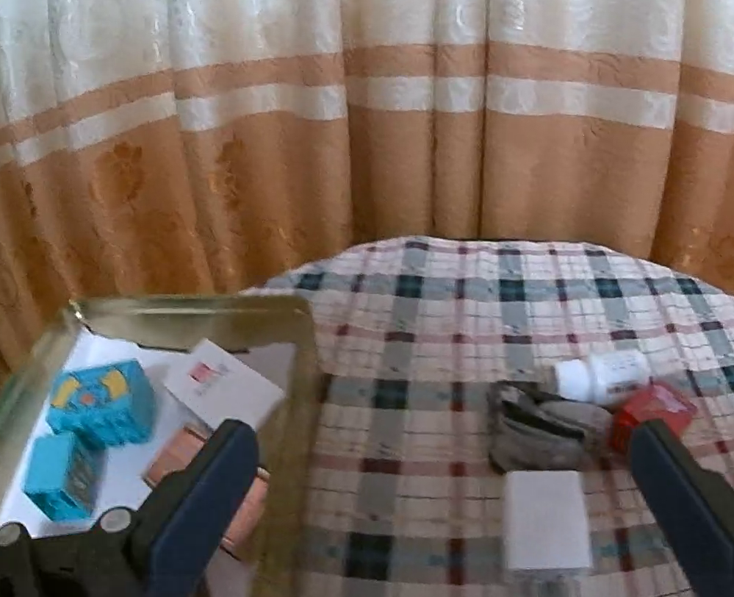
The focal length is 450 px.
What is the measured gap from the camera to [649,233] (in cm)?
38.0

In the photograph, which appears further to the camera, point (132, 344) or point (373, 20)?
point (373, 20)

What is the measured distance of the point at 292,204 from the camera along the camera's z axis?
529 millimetres

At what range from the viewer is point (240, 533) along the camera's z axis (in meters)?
0.17

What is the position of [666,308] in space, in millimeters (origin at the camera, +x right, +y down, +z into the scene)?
(233, 8, 296)

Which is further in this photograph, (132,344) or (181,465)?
(132,344)

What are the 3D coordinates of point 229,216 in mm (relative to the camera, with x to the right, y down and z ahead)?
(-152, -88, 471)

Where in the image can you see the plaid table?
[455, 528]

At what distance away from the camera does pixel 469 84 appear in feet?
1.21

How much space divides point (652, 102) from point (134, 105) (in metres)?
0.58

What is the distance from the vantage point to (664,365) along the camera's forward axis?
0.840 ft

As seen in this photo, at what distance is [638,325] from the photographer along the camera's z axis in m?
0.29

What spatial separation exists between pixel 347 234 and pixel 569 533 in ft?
1.24

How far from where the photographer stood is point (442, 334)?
1.023 feet

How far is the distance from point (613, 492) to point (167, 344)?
29.5 centimetres

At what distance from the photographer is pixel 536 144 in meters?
0.38

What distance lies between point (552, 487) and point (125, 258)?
1.889 feet
